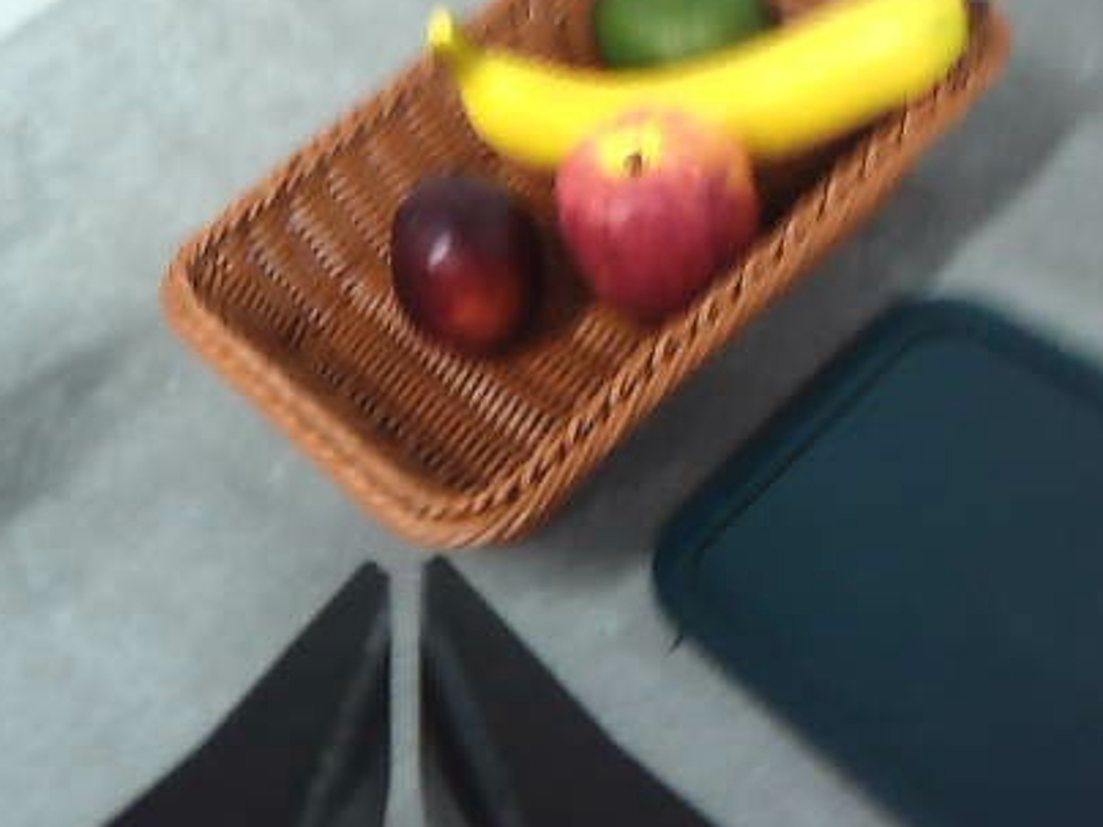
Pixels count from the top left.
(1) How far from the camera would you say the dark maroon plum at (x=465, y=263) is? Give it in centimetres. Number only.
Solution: 43
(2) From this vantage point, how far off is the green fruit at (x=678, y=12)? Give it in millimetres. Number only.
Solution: 493
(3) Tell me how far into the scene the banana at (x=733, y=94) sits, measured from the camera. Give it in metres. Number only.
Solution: 0.45
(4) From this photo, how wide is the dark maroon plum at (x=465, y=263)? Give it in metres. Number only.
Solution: 0.05
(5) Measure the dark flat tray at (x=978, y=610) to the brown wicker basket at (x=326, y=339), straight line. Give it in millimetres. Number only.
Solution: 254
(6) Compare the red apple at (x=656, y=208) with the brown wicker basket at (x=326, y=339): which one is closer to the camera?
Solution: red apple
